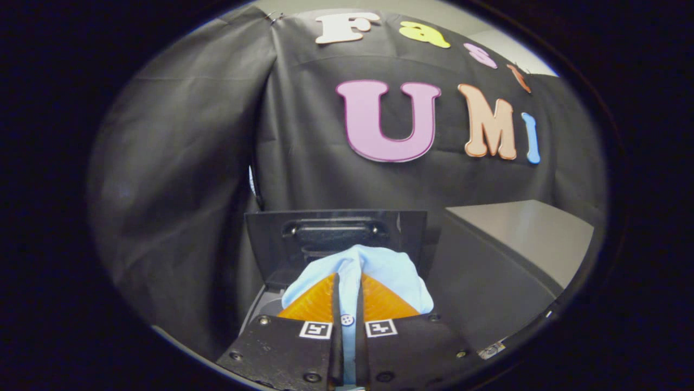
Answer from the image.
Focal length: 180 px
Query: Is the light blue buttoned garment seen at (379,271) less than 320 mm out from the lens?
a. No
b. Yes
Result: b. Yes
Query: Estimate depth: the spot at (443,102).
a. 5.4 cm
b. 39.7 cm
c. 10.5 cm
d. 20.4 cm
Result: b. 39.7 cm
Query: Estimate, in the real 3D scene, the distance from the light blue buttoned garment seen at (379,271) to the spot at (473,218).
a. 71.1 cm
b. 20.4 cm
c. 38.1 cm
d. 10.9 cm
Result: b. 20.4 cm
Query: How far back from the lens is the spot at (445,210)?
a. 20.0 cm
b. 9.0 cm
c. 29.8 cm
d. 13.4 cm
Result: c. 29.8 cm
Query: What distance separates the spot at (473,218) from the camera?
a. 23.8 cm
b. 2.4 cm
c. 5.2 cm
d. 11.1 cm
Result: a. 23.8 cm
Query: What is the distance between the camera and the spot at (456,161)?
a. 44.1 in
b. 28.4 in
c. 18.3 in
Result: c. 18.3 in
